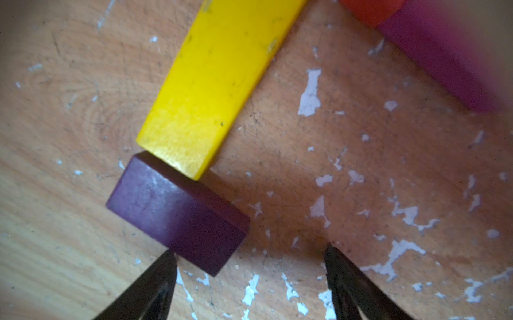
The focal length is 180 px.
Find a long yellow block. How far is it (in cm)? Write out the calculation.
Pixel: (237, 32)
Edge pixels: (180, 48), (251, 91)
Size in the image = sqrt((251 - 180)^2 + (91 - 48)^2) = 83 px
True size: about 3.1 cm
Distance = focal length * true size / size in the image = 180 * 3.1 / 83 = 6.7 cm
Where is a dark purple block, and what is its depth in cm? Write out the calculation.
Pixel: (164, 202)
Edge pixels: (122, 175), (236, 249)
Size in the image = sqrt((236 - 122)^2 + (249 - 175)^2) = 136 px
True size: about 5.9 cm
Distance = focal length * true size / size in the image = 180 * 5.9 / 136 = 7.8 cm
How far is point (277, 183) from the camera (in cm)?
9.3
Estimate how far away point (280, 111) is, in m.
0.086
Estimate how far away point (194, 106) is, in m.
0.072
